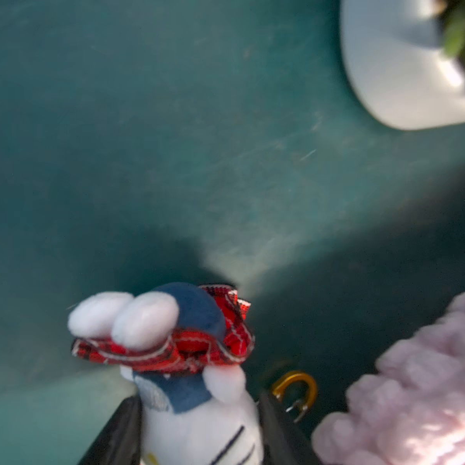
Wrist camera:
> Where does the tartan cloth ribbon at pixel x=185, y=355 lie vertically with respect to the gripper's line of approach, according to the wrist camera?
2.3 centimetres up.
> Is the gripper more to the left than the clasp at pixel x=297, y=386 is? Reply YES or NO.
YES.
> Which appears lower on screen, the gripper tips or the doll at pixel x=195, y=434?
The doll at pixel x=195, y=434.
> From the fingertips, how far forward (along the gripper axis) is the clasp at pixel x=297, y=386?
Approx. 2.6 centimetres.
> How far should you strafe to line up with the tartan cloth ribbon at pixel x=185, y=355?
0.5 centimetres to the left.
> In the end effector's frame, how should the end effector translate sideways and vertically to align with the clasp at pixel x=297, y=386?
4.8 centimetres to the right and 2.9 centimetres down.
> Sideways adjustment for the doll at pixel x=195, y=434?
0.2 centimetres to the left.
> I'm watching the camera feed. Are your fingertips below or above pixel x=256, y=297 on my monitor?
Below.
